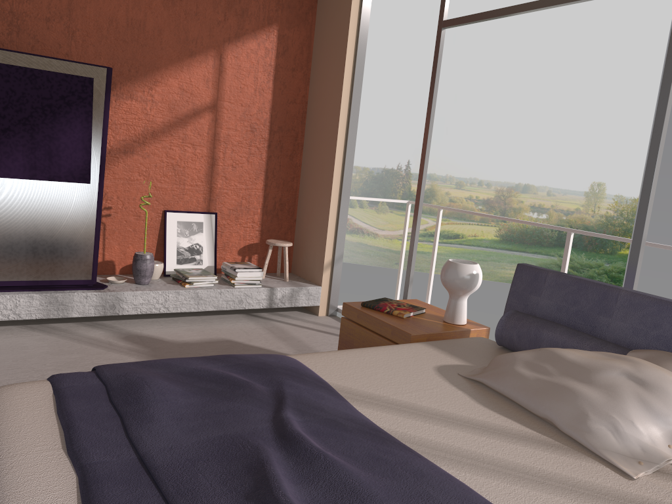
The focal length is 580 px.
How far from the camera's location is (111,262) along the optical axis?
472 centimetres

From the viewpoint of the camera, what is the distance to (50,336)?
3.92 m

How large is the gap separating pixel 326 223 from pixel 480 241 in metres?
17.4

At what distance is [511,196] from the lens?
836 inches

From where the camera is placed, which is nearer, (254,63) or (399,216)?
(254,63)

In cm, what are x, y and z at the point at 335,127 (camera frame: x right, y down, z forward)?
(0, -107, 499)

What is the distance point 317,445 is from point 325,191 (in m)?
3.72

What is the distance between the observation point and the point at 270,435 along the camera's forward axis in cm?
159

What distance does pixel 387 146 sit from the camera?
848 inches

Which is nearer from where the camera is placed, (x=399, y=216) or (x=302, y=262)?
(x=302, y=262)

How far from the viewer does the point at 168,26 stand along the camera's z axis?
462 centimetres

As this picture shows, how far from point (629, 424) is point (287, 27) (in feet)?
14.5

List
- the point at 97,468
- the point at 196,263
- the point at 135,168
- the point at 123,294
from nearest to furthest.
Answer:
the point at 97,468, the point at 123,294, the point at 135,168, the point at 196,263

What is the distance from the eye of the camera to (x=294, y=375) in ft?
6.80

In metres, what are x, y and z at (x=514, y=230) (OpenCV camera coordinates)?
(6.57, -0.78, 21.39)

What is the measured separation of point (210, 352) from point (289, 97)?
2514mm

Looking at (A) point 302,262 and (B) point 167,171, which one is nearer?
(B) point 167,171

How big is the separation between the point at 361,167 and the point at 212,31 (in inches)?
674

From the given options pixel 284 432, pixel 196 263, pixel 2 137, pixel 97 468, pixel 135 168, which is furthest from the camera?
pixel 196 263

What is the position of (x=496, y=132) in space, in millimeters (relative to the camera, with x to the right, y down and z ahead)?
(5789, -4321, 20995)

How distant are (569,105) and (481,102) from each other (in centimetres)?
304

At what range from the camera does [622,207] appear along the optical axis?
68.3ft

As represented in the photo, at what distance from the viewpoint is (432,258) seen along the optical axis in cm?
523
